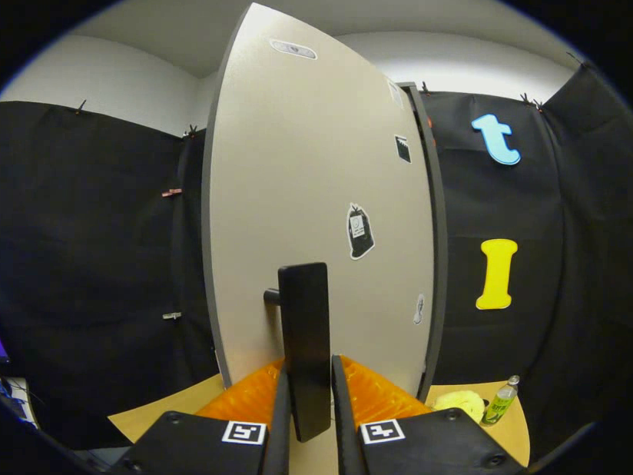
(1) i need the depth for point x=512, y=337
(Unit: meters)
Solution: 0.708 m, roughly.
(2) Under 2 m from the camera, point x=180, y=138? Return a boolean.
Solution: True
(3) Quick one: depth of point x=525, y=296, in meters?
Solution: Close to 0.705 m.
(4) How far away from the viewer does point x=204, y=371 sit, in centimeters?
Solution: It's 103.8 cm away.
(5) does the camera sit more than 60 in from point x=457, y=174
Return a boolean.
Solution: False
